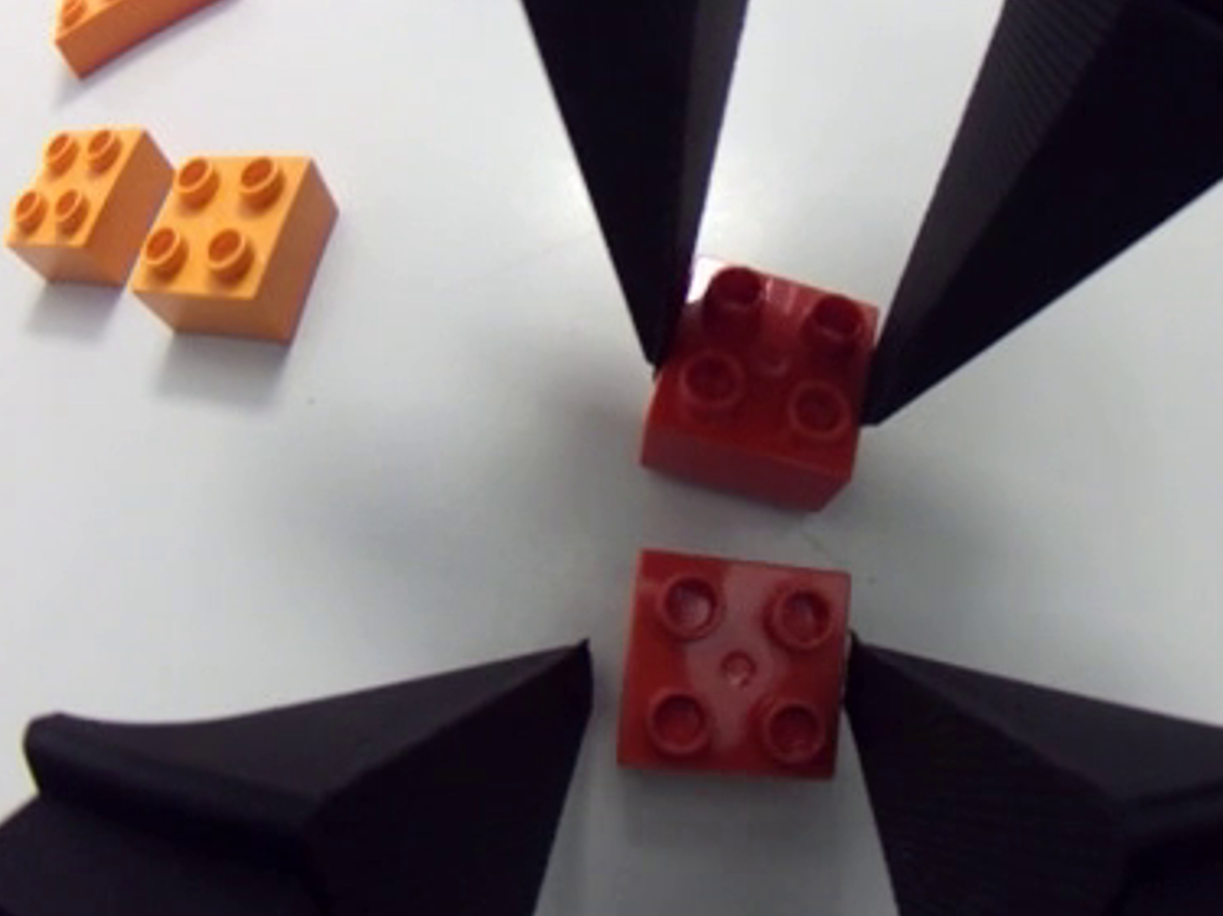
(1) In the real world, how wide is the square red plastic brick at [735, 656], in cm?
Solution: Width-wise, the square red plastic brick at [735, 656] comes in at 3 cm.
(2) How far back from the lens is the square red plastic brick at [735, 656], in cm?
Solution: The camera sees the square red plastic brick at [735, 656] at a depth of 10 cm.
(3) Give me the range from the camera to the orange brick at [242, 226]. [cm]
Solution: Measured from the camera, the orange brick at [242, 226] is 11 cm away.
